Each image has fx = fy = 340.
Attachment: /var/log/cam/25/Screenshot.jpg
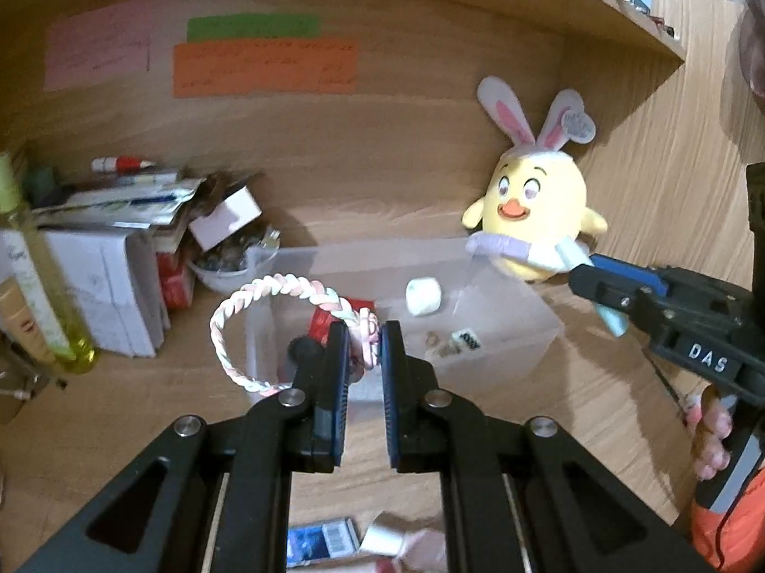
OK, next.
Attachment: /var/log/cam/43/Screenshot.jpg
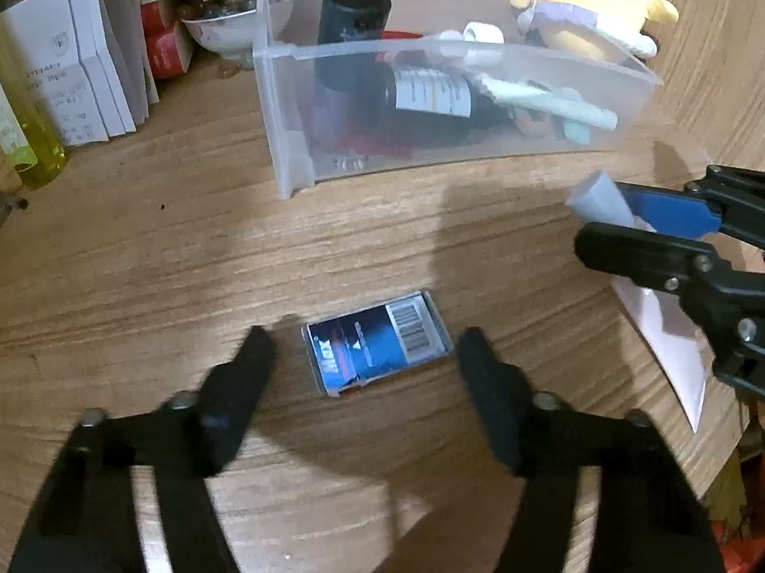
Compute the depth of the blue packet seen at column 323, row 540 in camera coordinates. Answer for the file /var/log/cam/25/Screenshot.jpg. 0.160 m from the camera.
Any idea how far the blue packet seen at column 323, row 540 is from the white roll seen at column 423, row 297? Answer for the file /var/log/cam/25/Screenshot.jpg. I get 0.253 m.
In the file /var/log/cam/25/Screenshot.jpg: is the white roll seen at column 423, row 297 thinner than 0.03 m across no
